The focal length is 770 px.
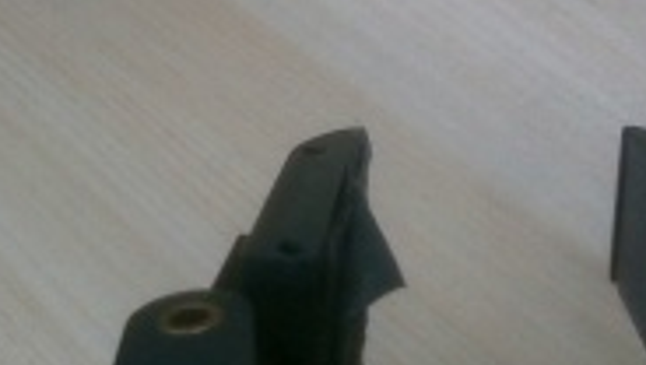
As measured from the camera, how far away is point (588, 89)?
5.82 inches

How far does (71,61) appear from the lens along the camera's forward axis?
0.642 ft

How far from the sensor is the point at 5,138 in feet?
0.649

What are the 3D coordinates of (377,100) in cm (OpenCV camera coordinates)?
(1.2, -1.8, 16.4)

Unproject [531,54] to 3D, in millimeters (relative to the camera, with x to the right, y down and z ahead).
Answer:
(43, -27, 153)

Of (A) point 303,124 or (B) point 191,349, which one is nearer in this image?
(B) point 191,349

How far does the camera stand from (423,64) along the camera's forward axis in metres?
0.162

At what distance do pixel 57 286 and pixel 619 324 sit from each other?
0.403 feet

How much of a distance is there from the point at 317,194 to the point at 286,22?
96 mm

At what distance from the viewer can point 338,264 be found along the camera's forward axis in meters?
0.081

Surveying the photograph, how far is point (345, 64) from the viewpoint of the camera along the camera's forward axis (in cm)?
16.8

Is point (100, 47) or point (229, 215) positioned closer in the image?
point (229, 215)

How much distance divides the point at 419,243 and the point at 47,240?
89 mm

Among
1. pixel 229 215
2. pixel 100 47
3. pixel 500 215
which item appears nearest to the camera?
pixel 500 215

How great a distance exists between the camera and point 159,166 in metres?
0.180

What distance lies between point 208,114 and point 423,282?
2.50 inches

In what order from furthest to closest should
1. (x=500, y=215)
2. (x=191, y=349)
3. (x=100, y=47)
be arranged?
(x=100, y=47) → (x=500, y=215) → (x=191, y=349)

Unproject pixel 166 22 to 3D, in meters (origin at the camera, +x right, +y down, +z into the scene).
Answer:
(-0.037, -0.039, 0.188)

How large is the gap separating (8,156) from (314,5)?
0.084 meters

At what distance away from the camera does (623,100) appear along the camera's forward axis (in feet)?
0.475

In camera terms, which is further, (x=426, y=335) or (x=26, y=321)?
(x=26, y=321)

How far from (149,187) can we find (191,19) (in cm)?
4.1

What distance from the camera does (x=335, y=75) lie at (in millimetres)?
169
